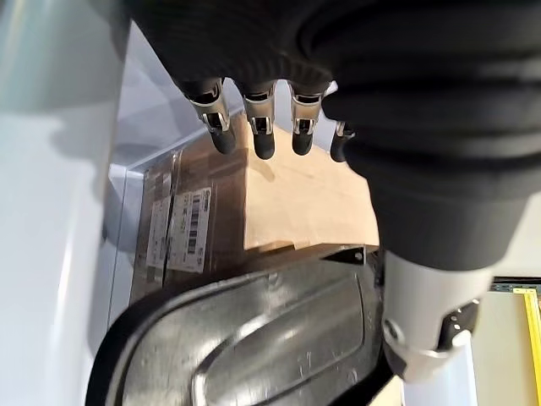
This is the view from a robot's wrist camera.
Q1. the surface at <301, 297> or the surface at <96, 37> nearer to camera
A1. the surface at <96, 37>

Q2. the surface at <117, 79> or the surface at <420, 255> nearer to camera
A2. the surface at <420, 255>

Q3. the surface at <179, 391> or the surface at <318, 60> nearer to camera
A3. the surface at <318, 60>

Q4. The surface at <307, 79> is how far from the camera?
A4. The camera is 8.6 centimetres from the surface at <307, 79>.

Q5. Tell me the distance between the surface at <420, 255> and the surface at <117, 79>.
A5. I get 10.3 centimetres.

